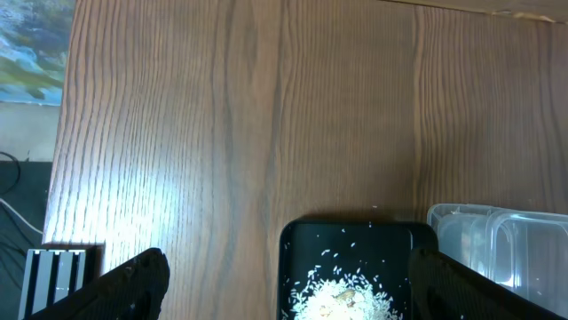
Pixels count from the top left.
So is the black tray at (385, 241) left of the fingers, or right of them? right
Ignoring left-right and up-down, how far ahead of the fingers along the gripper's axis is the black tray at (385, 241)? around 216 mm
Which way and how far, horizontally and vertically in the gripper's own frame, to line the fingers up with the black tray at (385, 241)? 128 mm to the right / 183 mm down
